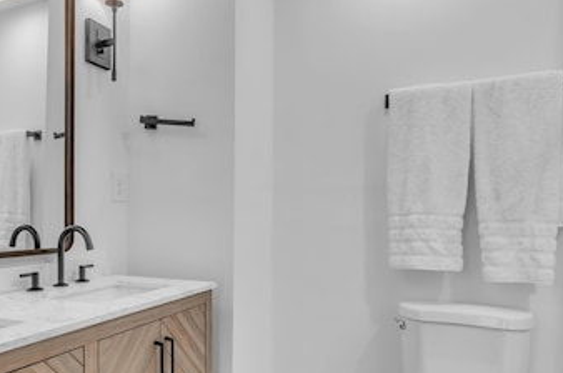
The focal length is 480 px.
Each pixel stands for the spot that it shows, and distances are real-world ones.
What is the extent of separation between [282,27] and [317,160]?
0.64m

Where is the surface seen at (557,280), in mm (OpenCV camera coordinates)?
(973, 344, 1852)

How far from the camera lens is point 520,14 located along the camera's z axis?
1.96 meters

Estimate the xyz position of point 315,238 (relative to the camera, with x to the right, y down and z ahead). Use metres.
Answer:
(0.14, 0.24, 2.16)

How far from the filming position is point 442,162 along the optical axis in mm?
1925

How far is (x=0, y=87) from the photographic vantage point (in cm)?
151

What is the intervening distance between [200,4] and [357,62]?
0.70 metres

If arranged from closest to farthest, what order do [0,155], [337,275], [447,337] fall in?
[0,155]
[447,337]
[337,275]

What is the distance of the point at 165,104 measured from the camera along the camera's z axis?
2.01 metres

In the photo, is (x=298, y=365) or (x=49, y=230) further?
(x=298, y=365)

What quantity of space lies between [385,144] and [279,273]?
73cm

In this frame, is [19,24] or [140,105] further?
[140,105]

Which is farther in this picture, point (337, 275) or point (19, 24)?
point (337, 275)

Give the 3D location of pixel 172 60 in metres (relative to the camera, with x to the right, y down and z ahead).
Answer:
(-0.46, -0.52, 2.01)

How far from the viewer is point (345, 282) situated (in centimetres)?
211

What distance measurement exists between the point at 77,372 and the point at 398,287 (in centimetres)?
133

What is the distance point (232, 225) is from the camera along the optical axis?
187 cm

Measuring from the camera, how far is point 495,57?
1971 millimetres

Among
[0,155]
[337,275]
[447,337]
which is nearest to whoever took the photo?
[0,155]

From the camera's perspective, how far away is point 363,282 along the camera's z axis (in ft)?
6.82

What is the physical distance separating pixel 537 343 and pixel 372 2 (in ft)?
4.87

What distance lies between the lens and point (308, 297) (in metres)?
2.16

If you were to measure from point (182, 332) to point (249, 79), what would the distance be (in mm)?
1054
